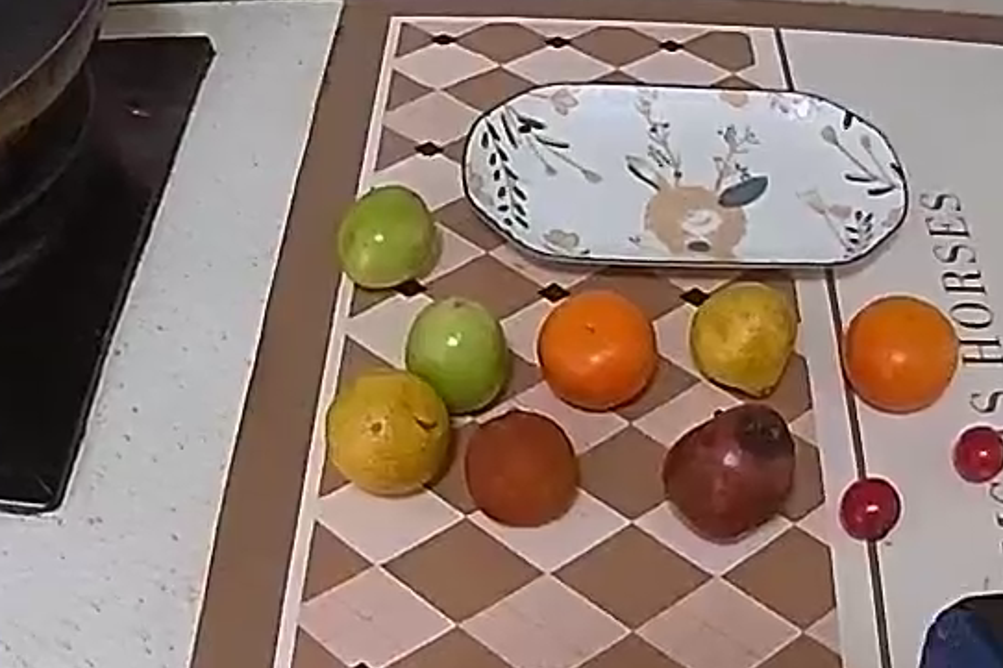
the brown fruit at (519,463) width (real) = 5.4 cm.
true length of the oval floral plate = 28.0 cm.
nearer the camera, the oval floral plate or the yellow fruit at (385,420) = The yellow fruit.
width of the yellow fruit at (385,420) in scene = 6.0 cm.
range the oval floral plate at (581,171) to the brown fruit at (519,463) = 24.2 cm.
